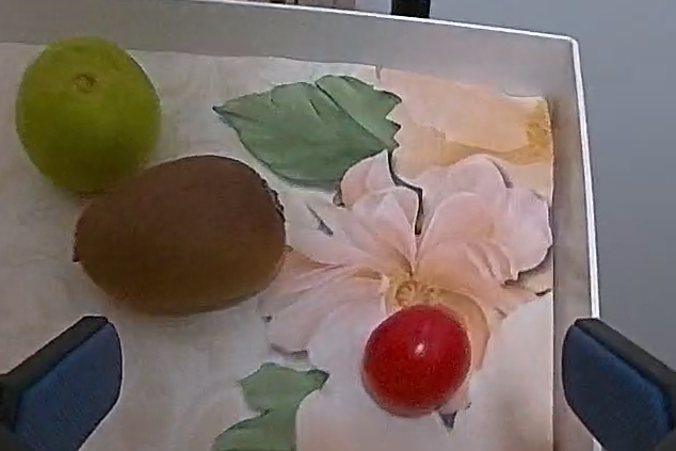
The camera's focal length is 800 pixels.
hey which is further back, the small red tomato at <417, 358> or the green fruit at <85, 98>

the green fruit

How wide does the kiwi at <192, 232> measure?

6.6 centimeters

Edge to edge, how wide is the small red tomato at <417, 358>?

3.1 centimeters

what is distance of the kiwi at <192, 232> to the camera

23.4 centimeters

